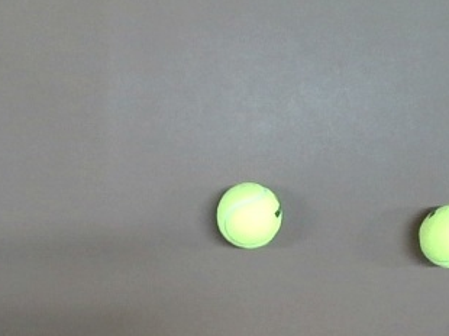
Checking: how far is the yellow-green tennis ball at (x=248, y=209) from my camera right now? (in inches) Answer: 21.9 in.
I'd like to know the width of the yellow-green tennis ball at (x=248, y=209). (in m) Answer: 0.064 m.
